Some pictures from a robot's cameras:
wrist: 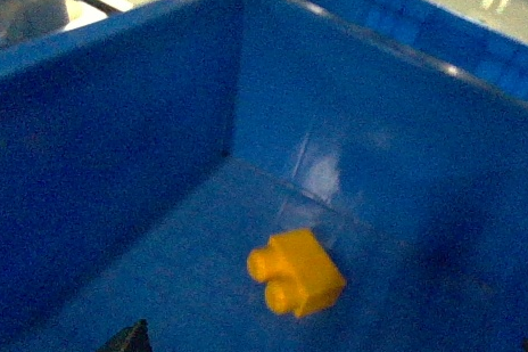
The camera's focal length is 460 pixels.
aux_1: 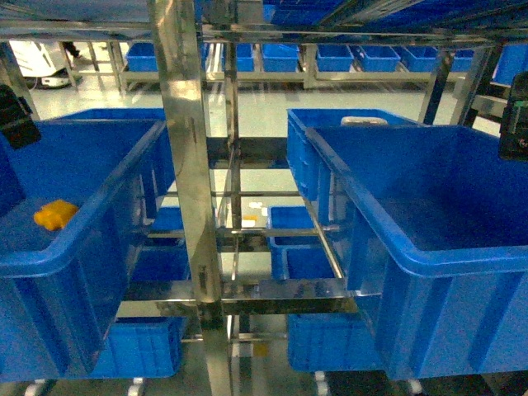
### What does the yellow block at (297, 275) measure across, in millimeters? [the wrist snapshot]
58 mm

